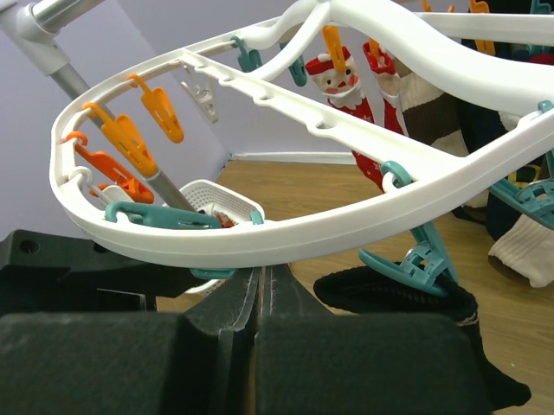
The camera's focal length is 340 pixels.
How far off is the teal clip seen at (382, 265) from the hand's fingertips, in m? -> roughly 0.053 m
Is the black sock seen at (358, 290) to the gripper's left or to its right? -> right
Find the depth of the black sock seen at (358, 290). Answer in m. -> roughly 0.166 m
